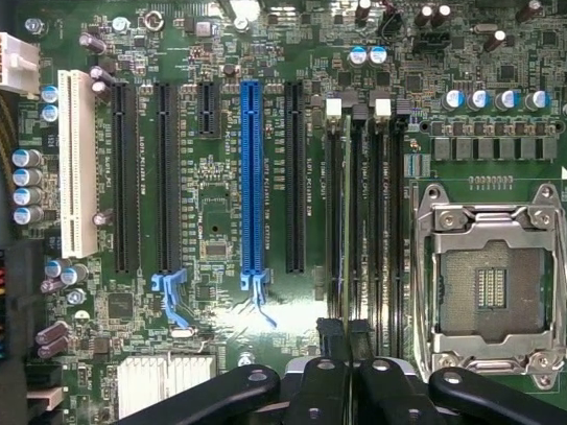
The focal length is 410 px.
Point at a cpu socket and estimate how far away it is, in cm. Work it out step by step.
Position in the image: (491, 284)
Edge pixels: (496, 204), (496, 373)
Size in pixels = 373 − 204 = 169 px
True size ≈ 8.4 cm
Distance = focal length × true size ÷ size in pixels = 410 × 8.4 ÷ 169 = 20.4 cm
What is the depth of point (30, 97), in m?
0.197
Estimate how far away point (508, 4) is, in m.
0.198
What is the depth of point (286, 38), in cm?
20.1
